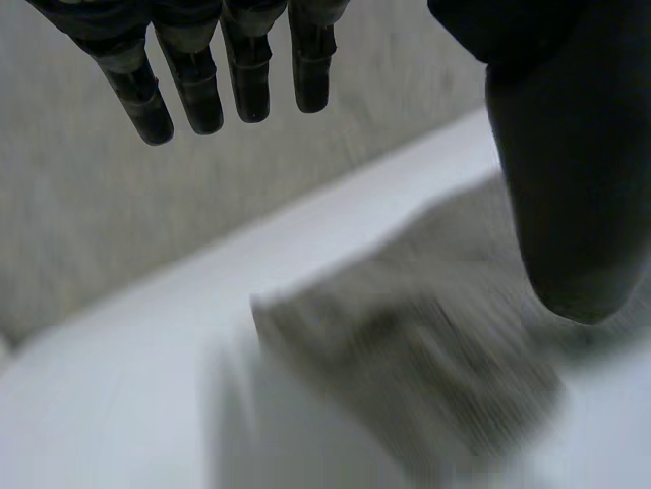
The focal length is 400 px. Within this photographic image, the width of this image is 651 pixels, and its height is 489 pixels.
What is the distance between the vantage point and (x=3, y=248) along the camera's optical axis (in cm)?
57.8

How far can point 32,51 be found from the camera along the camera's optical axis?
511mm

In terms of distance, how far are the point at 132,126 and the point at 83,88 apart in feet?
0.25

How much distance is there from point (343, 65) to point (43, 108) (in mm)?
453

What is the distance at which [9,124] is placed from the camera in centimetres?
53.0

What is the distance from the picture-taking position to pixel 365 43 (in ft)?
2.23

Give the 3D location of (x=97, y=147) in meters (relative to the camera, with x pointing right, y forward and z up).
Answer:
(-0.335, 0.579, 0.147)

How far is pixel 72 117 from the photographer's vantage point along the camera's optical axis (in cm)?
55.4

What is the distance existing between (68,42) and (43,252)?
30.0 centimetres

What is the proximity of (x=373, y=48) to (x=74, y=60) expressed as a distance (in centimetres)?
45.8

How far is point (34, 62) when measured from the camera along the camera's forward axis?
516mm

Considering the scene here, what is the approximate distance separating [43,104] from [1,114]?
0.166ft

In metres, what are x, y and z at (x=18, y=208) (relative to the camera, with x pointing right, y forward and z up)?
(-0.442, 0.568, 0.057)

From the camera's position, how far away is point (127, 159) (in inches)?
23.64

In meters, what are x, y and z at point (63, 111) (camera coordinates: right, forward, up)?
(-0.364, 0.547, 0.189)

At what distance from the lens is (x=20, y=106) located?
527 mm

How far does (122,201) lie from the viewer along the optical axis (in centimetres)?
61.9

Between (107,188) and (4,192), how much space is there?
12.8cm
